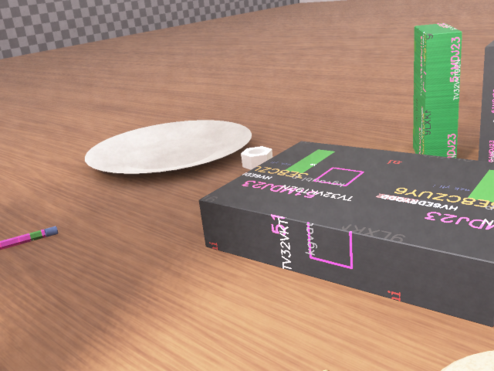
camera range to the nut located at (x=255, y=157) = 72.9 cm
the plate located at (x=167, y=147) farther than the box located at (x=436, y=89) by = 24.3 cm
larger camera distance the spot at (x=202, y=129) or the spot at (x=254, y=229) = The spot at (x=202, y=129)
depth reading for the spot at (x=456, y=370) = 17.6 cm
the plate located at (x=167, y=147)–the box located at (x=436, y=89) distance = 43.2 cm
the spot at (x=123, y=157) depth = 84.1 cm
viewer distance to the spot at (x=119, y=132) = 100.5 cm
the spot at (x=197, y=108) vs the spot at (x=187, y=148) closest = The spot at (x=187, y=148)
